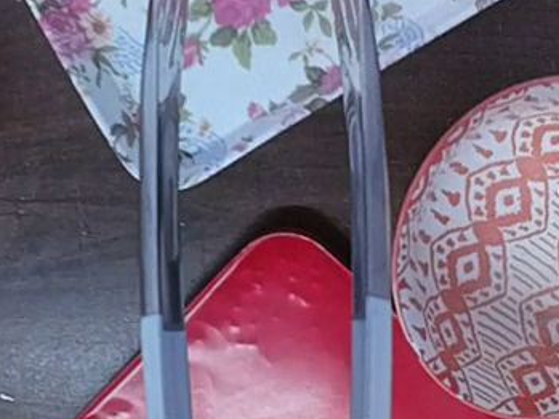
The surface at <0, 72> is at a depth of 22.7 cm.
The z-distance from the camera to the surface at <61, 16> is 20.9 cm.
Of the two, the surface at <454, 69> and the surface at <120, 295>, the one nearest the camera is the surface at <454, 69>.
